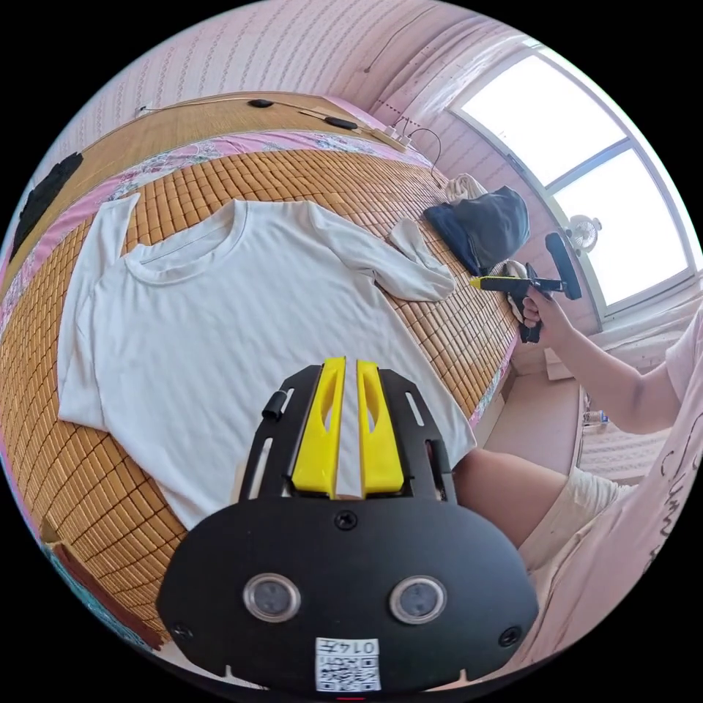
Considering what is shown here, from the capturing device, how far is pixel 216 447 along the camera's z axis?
224mm

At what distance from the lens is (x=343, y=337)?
1.140 feet

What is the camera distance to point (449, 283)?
47.4 centimetres

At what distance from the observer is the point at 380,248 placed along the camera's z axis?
43.3 cm

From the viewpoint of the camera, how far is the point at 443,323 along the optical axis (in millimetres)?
476

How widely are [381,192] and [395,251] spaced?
0.281 metres

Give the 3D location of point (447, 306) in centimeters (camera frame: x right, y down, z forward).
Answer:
(23.9, -13.5, 49.9)

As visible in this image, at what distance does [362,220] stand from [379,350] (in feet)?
1.117

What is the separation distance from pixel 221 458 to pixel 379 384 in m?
0.257

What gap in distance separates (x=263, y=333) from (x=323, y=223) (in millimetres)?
269

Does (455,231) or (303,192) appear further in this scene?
(455,231)

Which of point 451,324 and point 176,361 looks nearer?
point 176,361

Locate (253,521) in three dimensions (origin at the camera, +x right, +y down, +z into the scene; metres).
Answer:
(-0.029, 0.046, 0.043)

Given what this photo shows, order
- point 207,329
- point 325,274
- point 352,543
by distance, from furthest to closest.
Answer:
point 325,274
point 207,329
point 352,543

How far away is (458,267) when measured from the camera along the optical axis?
1.923 feet

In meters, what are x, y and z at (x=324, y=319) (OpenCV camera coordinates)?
(-0.052, -0.065, 0.340)

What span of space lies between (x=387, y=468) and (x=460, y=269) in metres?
0.702

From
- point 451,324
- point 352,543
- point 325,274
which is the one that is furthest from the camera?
point 451,324

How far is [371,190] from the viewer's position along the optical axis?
51.1 cm

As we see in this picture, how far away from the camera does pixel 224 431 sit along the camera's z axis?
0.235m

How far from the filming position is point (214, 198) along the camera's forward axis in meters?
0.290

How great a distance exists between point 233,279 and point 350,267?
0.220m

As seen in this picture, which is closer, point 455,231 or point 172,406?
point 172,406
